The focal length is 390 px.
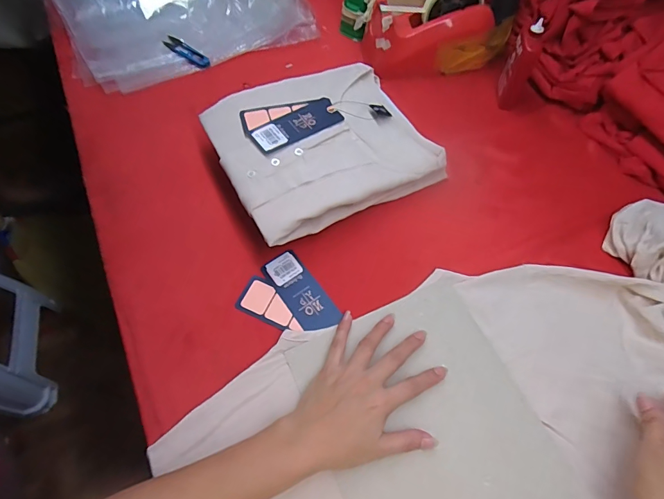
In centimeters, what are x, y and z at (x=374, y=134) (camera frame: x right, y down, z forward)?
(5.4, -14.9, 49.8)

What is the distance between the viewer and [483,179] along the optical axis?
1.716ft

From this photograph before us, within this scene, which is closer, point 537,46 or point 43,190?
point 537,46

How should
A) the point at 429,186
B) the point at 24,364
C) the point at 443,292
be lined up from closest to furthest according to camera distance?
1. the point at 443,292
2. the point at 429,186
3. the point at 24,364

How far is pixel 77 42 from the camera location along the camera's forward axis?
631mm

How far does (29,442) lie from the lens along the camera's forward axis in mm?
1109

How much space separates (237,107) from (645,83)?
508 millimetres

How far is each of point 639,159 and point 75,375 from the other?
148.9 centimetres

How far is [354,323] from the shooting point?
422mm

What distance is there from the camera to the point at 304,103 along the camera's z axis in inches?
20.00

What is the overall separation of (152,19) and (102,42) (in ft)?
0.298

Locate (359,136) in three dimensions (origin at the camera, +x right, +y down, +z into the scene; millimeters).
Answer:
(36, -144, 491)

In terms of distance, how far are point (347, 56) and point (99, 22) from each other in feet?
1.368

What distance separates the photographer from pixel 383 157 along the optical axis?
480mm

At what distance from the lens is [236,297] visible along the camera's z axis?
44.1 cm

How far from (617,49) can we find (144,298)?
0.671 meters

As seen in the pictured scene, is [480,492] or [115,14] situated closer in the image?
[480,492]

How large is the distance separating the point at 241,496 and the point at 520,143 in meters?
0.544

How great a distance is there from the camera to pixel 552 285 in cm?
44.6

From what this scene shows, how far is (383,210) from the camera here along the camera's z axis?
1.594 feet

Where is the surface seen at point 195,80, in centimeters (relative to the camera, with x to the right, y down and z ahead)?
(-21.4, -26.6, 60.5)

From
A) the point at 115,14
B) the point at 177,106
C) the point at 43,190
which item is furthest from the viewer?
the point at 43,190
